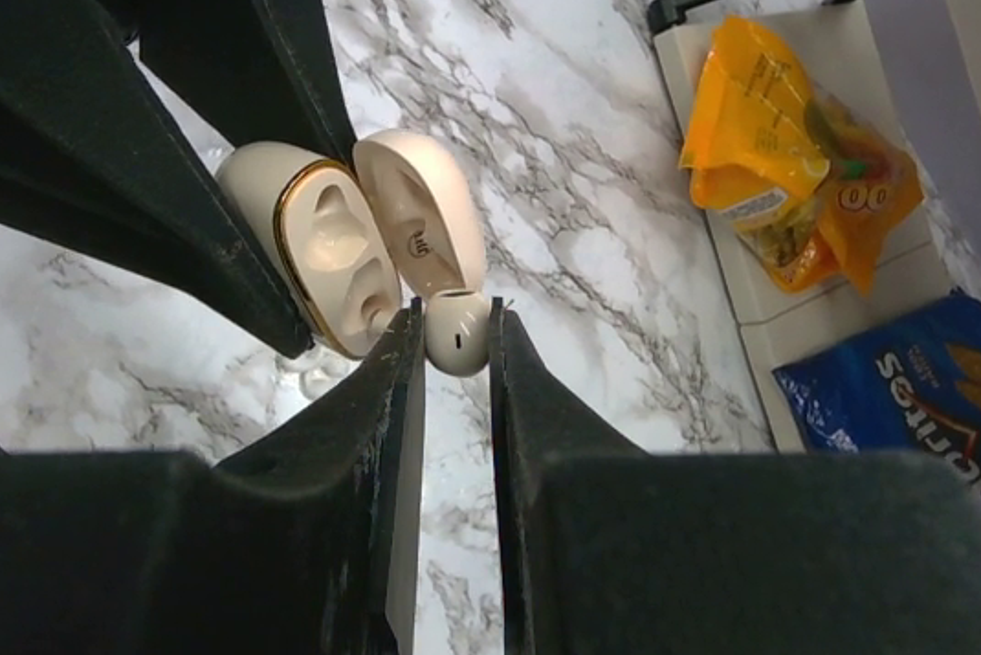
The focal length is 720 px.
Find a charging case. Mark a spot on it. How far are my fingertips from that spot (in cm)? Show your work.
Where the fingertips would meet: at (459, 323), depth ≈ 14.9 cm
Charging case: at (340, 232), depth ≈ 14.6 cm
Ahead = object depth − fingertip depth = 14.6 − 14.9 = -0.3 cm
Right of the fingertips ≈ -2.4 cm
Down from the fingertips ≈ -1.9 cm
Straight-line distance = √(ahead² + right² + down²) = √((-0.3)² + (-2.4)² + (-1.9)²) = 3.1 cm
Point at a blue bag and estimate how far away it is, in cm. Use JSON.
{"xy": [937, 380], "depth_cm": 57.4}
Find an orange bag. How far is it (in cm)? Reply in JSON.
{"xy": [804, 178], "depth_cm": 45.7}
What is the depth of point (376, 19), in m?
0.455
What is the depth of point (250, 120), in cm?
15.8
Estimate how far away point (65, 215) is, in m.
0.145
